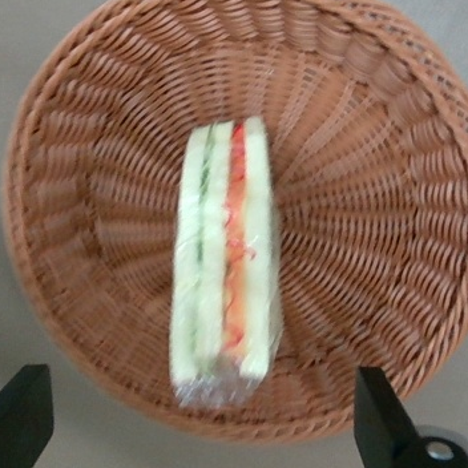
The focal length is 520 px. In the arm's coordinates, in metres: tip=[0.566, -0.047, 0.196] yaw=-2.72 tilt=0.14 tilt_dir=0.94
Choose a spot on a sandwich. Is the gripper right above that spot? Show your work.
Sandwich: pixel (225, 263)
Going straight down, the gripper lands at: (246, 262)
Offset right in the image ~ -0.011 m
Offset up in the image ~ -0.002 m
Image right, in the arm's axes = (cos(yaw), sin(yaw)) = (cos(-2.72), sin(-2.72)) = (-0.912, -0.409)
Image up, in the arm's axes = (-sin(yaw), cos(yaw)) = (0.409, -0.912)
Move = offset right * image right + offset up * image up = -0.011 * (-0.912, -0.409) + (-0.002) * (0.409, -0.912) = (0.009, 0.006) m
New position = tip + move = (0.566, -0.047) + (0.009, 0.006) = (0.575, -0.041) m
Distance to move = sqrt(0.009**2 + 0.006**2) = 0.011 m
Lined up (within 0.02 m)? 0.011 < 0.02, so yes
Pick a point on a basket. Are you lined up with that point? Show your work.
Basket: pixel (376, 190)
Going straight down, the gripper lands at: (246, 262)
Offset right in the image ~ 0.075 m
Offset up in the image ~ 0.022 m
Image right, in the arm's axes = (cos(yaw), sin(yaw)) = (cos(-2.72), sin(-2.72)) = (-0.912, -0.409)
Image up, in the arm's axes = (-sin(yaw), cos(yaw)) = (0.409, -0.912)
Move = offset right * image right + offset up * image up = 0.075 * (-0.912, -0.409) + 0.022 * (0.409, -0.912) = (-0.059, -0.051) m
New position = tip + move = (0.566, -0.047) + (-0.059, -0.051) = (0.507, -0.098) m
Distance to move = sqrt((-0.059)**2 + (-0.051)**2) = 0.078 m
Lined up (within 0.02 m)? 0.078 >= 0.02, so no
